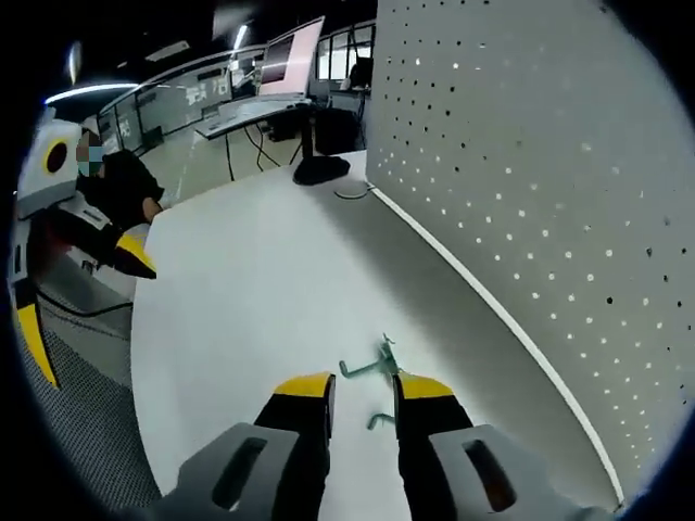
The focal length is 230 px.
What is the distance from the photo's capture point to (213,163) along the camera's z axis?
8.030ft

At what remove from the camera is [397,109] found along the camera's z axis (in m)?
0.223

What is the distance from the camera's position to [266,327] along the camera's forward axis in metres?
0.184

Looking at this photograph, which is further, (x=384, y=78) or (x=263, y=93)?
(x=263, y=93)

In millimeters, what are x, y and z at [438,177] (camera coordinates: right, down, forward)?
(81, -93, 218)

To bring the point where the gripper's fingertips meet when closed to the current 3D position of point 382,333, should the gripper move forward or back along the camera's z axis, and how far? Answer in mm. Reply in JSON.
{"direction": "forward", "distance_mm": 59}

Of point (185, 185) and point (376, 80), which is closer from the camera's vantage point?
point (376, 80)

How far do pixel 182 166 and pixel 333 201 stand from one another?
3.723 meters

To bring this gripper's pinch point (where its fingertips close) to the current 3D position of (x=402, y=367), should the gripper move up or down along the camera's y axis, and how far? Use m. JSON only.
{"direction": "down", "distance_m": 0.025}

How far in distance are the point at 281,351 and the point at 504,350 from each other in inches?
7.82

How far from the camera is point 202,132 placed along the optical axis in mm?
346

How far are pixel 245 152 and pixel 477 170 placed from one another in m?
3.346

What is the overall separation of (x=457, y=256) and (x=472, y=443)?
21.1cm

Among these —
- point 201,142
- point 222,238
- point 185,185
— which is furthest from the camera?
point 201,142

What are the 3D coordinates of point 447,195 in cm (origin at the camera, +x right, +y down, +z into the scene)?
(8.9, -7.2, 21.6)

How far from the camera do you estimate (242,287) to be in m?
0.212

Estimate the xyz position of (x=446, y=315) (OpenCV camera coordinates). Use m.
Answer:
(0.080, 0.046, 0.200)

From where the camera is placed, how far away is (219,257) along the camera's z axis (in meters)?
0.237

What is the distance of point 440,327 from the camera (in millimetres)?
192

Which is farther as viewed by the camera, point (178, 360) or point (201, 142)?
point (201, 142)

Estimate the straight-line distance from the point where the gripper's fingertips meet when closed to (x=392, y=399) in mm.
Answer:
50

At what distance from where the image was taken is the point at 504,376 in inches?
6.15

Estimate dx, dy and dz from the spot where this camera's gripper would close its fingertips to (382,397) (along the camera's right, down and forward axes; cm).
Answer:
(0.5, 4.2, 2.1)

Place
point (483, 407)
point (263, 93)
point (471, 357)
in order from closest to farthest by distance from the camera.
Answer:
point (483, 407) → point (471, 357) → point (263, 93)

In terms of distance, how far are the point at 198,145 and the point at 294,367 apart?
470.4 cm

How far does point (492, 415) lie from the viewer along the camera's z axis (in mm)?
133

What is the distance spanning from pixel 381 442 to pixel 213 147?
14.075ft
